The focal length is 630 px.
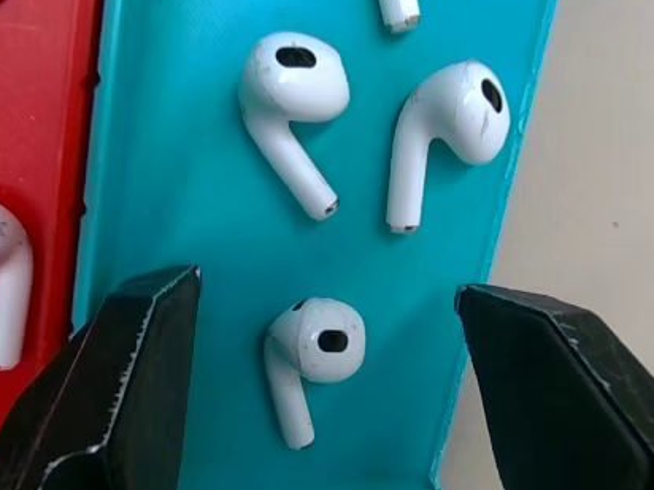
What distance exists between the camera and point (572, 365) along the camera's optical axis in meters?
0.072

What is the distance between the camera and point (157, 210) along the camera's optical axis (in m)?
0.103

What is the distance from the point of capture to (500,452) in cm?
9.3

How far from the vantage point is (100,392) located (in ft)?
0.204

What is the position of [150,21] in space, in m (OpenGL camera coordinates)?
(-0.028, 0.035, -0.098)

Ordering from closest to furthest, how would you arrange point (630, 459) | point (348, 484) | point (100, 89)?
1. point (630, 459)
2. point (100, 89)
3. point (348, 484)

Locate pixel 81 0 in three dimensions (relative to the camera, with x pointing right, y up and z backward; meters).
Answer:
(-0.036, 0.036, -0.091)

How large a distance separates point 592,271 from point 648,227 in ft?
0.049

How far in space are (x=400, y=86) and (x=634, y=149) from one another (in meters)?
0.050

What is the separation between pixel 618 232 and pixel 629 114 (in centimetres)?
2.3

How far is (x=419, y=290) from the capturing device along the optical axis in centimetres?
11.7

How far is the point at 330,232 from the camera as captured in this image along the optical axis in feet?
0.364

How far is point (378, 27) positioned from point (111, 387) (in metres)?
0.075

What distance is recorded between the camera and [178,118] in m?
0.101

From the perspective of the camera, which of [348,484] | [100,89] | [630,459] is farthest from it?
[348,484]

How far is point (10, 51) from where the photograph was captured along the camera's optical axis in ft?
0.320

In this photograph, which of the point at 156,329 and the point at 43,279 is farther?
the point at 43,279

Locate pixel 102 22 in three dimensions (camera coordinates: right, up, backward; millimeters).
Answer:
(-33, 33, -90)

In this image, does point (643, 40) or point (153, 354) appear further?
point (643, 40)

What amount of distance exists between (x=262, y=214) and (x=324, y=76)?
2.5 cm

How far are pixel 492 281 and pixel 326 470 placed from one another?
48 mm

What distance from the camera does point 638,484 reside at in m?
0.063

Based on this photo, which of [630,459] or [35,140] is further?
[35,140]
